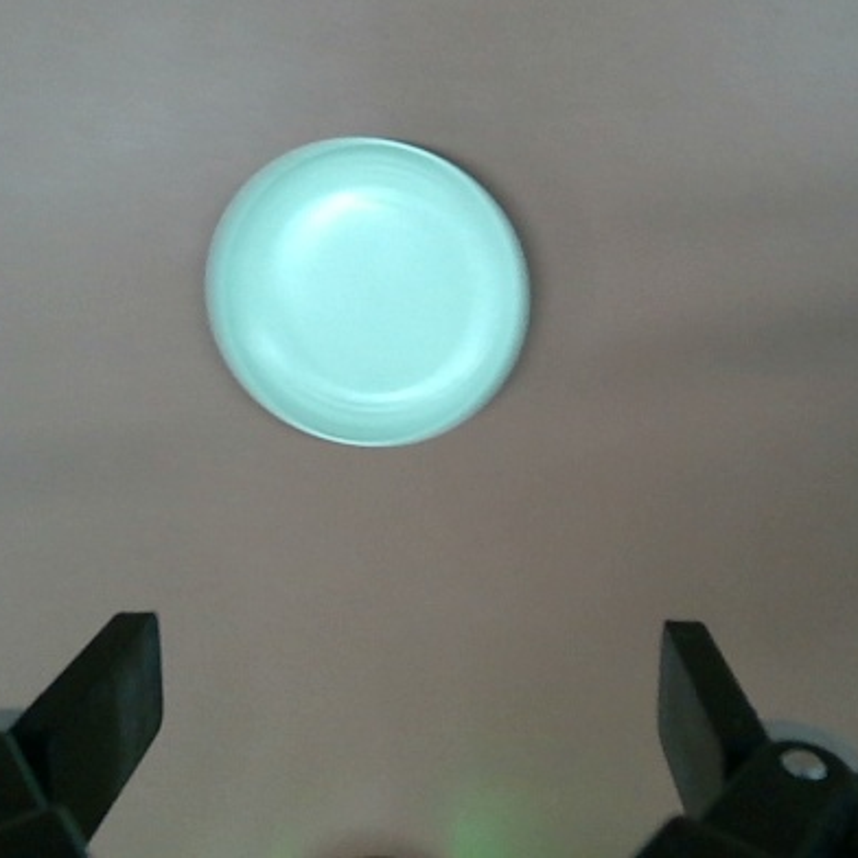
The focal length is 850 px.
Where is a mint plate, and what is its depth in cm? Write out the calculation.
Location: (368, 292)
Endpoints: (206, 292), (530, 292)
Apparent span = 530 − 206 = 324 px
Actual span ≈ 20.7 cm
Distance from the camera = focal length × actual span ÷ apparent span = 850 × 20.7 ÷ 324 = 54.3 cm
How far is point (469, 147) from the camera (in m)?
0.545
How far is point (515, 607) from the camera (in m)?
0.619
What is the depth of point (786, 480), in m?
0.595
